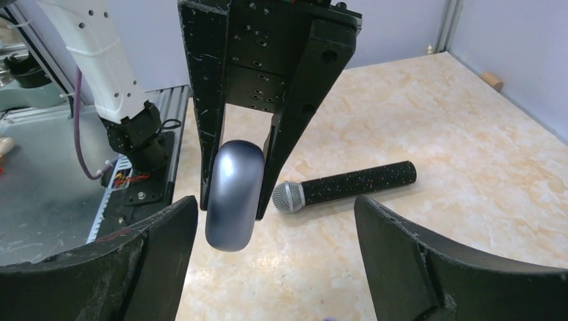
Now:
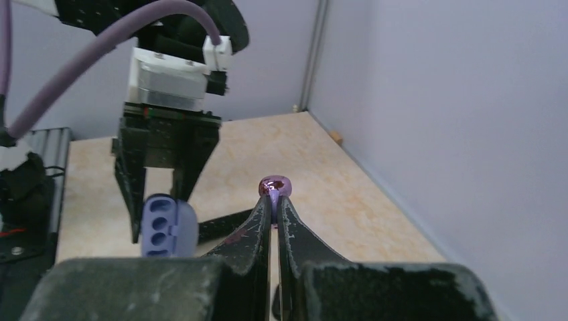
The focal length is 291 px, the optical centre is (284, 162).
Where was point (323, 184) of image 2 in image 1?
[473, 142]
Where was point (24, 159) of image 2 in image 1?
[141, 108]
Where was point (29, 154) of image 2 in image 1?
[146, 103]
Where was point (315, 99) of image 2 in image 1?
[458, 33]
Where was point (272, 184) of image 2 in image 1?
moved
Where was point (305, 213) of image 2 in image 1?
[445, 178]
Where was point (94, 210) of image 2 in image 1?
hidden
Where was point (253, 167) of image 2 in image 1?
[375, 120]
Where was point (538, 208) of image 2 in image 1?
out of view
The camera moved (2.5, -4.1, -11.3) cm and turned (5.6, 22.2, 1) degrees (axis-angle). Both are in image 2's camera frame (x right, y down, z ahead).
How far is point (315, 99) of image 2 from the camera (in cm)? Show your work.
Same point in image 1: (458, 33)
Lens distortion: small
Without the rotation = (458, 33) rotated by (-5.6, -22.2, -1) degrees = (324, 78)
Shift in y = 78 − 99 = -21 px
Pixels from centre = 78 − 162 = -84 px
Depth = (focal length × move down − pixels from centre × move ahead) ÷ shift = (291 × (-4.1) − (-84) × (-11.3)) ÷ (-21) = (-1193.1 − 949.2) ÷ (-21) = -2142.3 ÷ (-21) = 102.0 cm
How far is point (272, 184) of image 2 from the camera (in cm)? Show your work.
Same point in image 1: it moved, so can't triangulate
Depth ≈ 15.3 cm
